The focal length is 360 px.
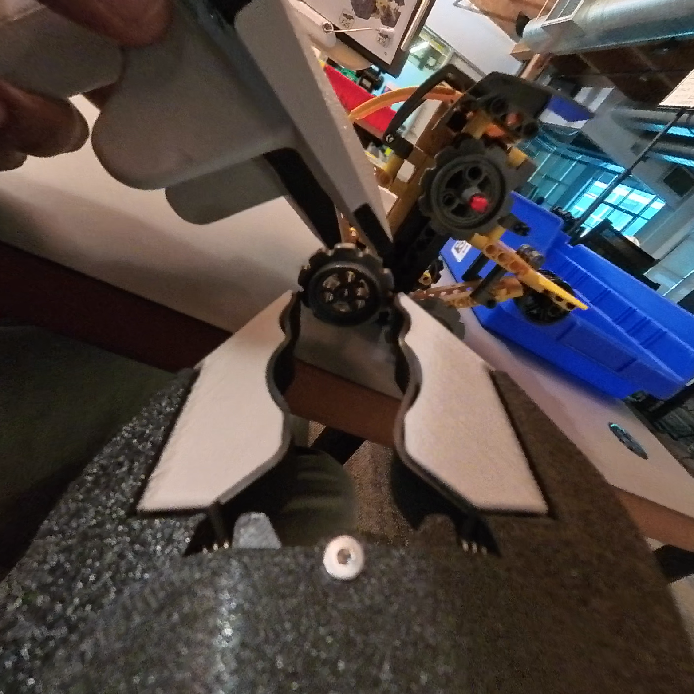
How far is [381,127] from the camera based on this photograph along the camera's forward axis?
1519 mm

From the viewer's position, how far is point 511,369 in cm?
27.8

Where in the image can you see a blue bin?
(595, 319)

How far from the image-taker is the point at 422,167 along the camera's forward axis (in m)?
0.168

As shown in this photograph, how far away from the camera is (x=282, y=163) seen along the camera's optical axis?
0.487 feet

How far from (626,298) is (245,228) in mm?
443

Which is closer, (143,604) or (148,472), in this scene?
(143,604)

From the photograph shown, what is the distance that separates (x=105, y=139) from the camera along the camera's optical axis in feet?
0.287

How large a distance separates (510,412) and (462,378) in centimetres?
1.4

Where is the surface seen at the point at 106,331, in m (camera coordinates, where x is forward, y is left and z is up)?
(0.137, 0.091, 0.007)

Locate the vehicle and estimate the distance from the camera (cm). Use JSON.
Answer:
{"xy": [466, 186], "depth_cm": 15.5}

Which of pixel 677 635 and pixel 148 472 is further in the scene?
pixel 148 472

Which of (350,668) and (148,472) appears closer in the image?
(350,668)

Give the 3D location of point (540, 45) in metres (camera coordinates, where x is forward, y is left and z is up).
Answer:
(4.652, -2.675, 4.177)

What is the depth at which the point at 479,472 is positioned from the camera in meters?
0.069

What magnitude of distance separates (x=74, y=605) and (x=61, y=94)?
0.125 m

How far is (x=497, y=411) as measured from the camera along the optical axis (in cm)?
8.2

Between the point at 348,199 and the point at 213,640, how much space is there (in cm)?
9.4

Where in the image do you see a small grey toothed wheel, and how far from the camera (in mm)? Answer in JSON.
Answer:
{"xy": [345, 294], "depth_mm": 143}

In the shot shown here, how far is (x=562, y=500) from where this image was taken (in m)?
0.065
